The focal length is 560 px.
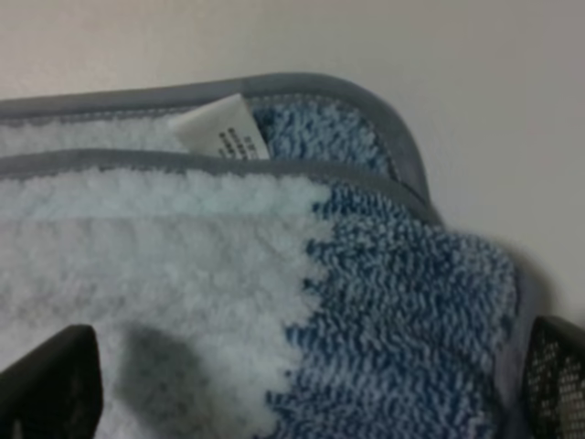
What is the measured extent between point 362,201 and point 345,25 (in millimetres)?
51

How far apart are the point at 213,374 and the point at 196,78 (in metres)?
0.082

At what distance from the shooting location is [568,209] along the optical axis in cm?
14.9

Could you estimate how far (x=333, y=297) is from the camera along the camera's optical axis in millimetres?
126

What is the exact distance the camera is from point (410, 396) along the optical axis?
4.65 inches

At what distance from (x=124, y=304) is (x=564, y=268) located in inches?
4.45

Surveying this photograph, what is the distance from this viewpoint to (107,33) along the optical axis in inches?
6.32

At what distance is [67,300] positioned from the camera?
13.0cm

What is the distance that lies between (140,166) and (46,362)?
6.3 centimetres

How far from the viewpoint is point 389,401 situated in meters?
0.119

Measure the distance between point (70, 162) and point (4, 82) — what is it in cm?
4.0

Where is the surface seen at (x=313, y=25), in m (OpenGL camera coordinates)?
(0.005, 0.054, -0.154)

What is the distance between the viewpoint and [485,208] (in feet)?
0.496

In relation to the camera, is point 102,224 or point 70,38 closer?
point 102,224

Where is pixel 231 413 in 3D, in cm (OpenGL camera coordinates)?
(-1.4, -4.3, -12.4)

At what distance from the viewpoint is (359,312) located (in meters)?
0.124

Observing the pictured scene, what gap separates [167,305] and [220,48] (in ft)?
0.245

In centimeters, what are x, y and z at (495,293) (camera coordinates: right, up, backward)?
(4.5, -1.6, -12.5)

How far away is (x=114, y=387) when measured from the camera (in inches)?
4.97
